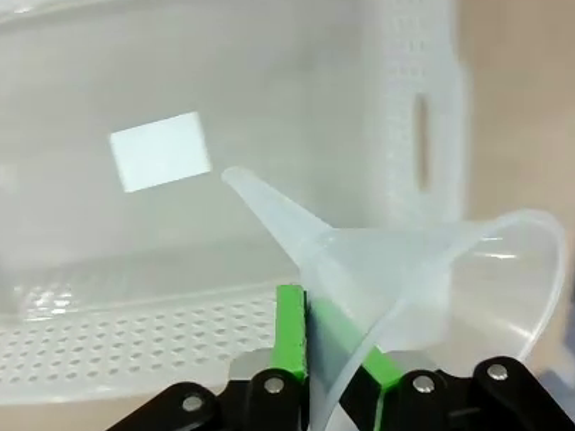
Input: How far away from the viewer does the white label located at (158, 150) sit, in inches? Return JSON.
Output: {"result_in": 11.2}
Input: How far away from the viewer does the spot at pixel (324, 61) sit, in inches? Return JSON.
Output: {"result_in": 11.2}
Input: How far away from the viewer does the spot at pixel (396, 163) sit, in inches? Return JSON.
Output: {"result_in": 11.4}
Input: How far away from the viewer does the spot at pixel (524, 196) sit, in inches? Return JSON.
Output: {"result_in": 13.2}
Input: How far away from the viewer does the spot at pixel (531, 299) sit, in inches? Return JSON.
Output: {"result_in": 5.9}
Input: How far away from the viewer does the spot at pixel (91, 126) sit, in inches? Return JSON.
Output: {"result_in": 10.8}
